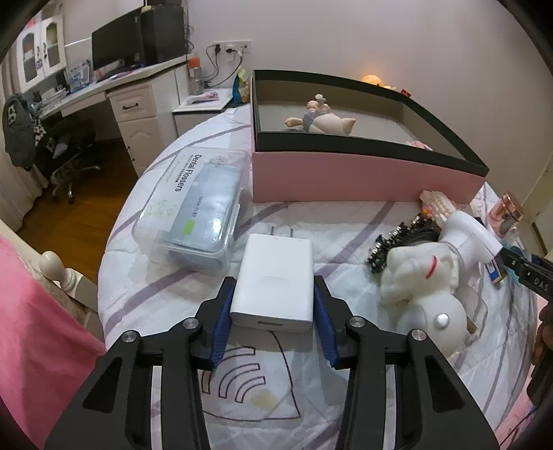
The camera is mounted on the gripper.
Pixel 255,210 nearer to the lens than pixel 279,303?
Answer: no
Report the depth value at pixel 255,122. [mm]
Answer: 136 mm
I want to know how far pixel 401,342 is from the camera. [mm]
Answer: 63 mm
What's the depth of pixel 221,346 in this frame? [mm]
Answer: 77 mm
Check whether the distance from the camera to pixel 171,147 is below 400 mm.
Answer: yes
